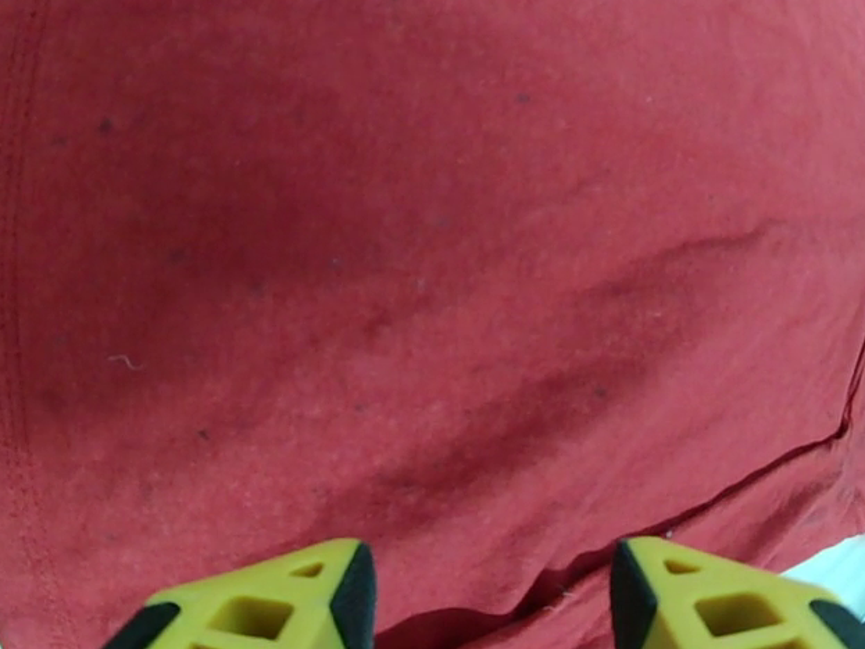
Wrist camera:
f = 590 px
Input: How much should the end effector move right or left, up or down, and forward or back to get to the red cloth @ column 488, row 229 in centimeters? Answer in JSON. Use signs: + is right and up and forward.
Output: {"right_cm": 0.3, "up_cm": 2.8, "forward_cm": 9.0}
